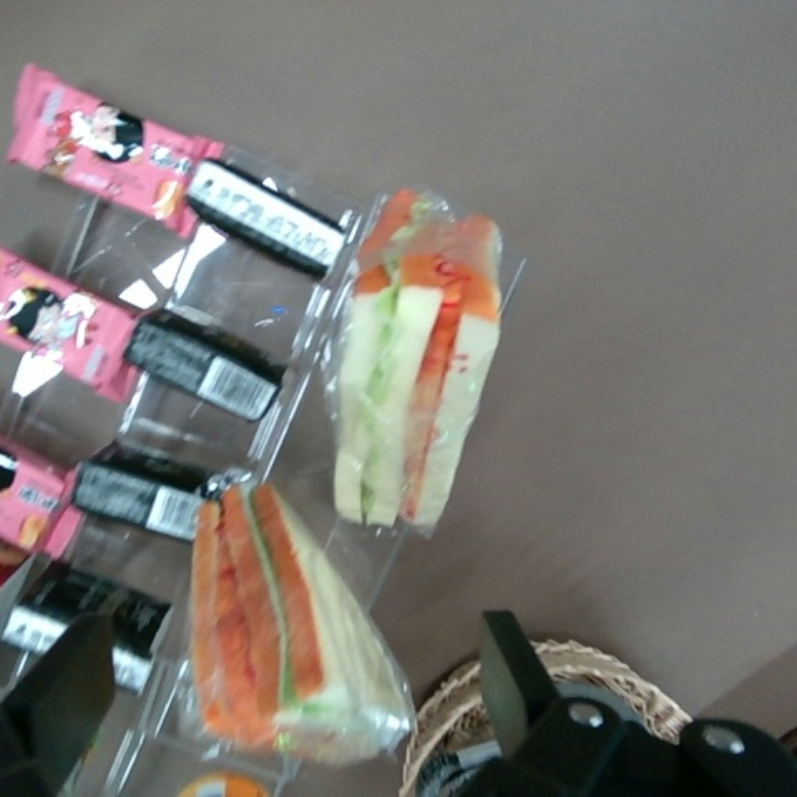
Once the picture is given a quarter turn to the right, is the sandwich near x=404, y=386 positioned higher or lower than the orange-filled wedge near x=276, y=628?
Lower
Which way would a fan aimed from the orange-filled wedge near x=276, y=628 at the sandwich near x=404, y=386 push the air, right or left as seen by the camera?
Right
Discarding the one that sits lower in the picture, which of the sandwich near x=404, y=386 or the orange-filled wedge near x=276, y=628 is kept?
The sandwich
